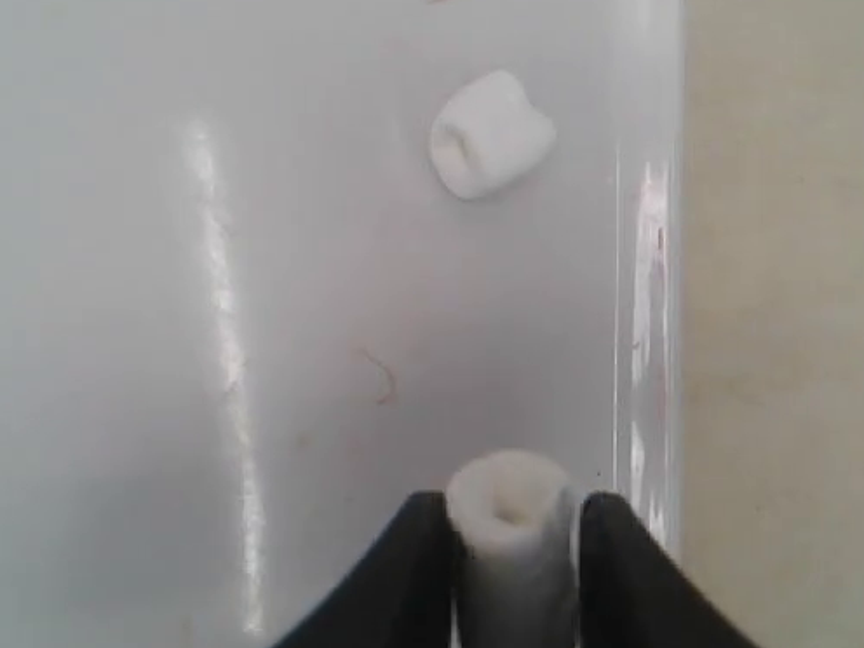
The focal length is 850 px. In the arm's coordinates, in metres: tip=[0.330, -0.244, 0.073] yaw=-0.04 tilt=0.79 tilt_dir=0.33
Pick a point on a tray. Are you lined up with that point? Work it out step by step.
Tray: at (133, 384)
Where the gripper would land, going straight down: (523, 553)
Offset right in the image ≈ -0.025 m
Offset up in the image ≈ 0.017 m
Image right, in the arm's axes = (cos(yaw), sin(yaw)) = (cos(-0.04), sin(-0.04)) = (0.999, -0.040)
Image up, in the arm's axes = (-sin(yaw), cos(yaw)) = (0.040, 0.999)
Move = offset right × image right + offset up × image up = -0.025 × (0.999, -0.040) + 0.017 × (0.040, 0.999) = (-0.024, 0.018) m
Target = tip + move = (0.330, -0.244) + (-0.024, 0.018) = (0.306, -0.226) m
Distance to move = √((-0.024)² + 0.018²) = 0.030 m
Lined up (within 0.02 m)? 0.030 ≥ 0.02, so no
